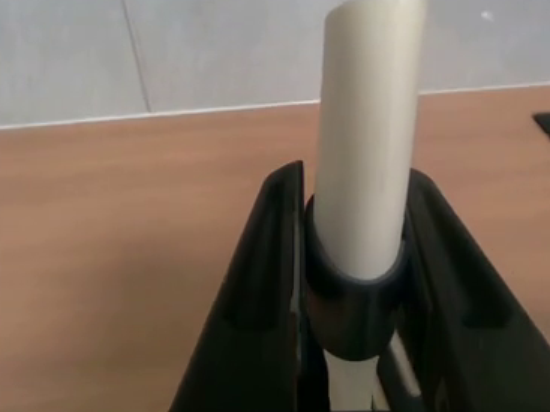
Tell me if the spot at pixel (183, 246) is nearer to the camera than 900 mm. True or false?

true

depth of the spot at pixel (236, 143)
Measure in millimeters. A rough figure will do. Digits only.

612

camera to the spot at pixel (17, 334) distance pls
Measure in millimeters. A rough figure will do. Digits only.

425

Compute the depth of the spot at pixel (141, 176) in camera coordinates. Measure in millimeters. A rough figure will do. Digits only.

570

Depth estimate for the spot at pixel (269, 113), please. Measure in millimeters. A rough figure will do. Digits only.

652

In this picture, how far from the camera is the spot at pixel (246, 11)? Measure in millimeters. A rough figure will do. Digits only.

577

In this photo, does the spot at pixel (219, 59) lie less than 1000 mm from the point the shot was taken from? True or false?

true

